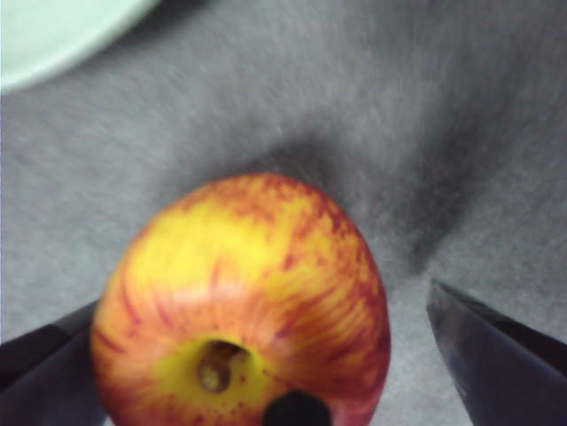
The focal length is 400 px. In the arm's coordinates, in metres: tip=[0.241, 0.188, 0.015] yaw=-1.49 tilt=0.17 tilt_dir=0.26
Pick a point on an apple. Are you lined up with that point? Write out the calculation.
Apple: pixel (239, 294)
Going straight down, the gripper lands at: (290, 289)
Error right in the picture ≈ -0.008 m
Error up in the picture ≈ 0.023 m
Picture right, in the arm's axes = (cos(yaw), sin(yaw)) = (cos(-1.49), sin(-1.49)) = (0.081, -0.997)
Picture up, in the arm's axes = (-sin(yaw), cos(yaw)) = (0.997, 0.081)
Move = error right × picture right + error up × picture up = -0.008 × (0.081, -0.997) + 0.023 × (0.997, 0.081) = (0.022, 0.010) m
New position = tip + move = (0.241, 0.188) + (0.022, 0.010) = (0.263, 0.198) m
Length of the move = √(0.022² + 0.010²) = 0.024 m
Lined up (within 0.02 m)? 0.024 ≥ 0.02, so no
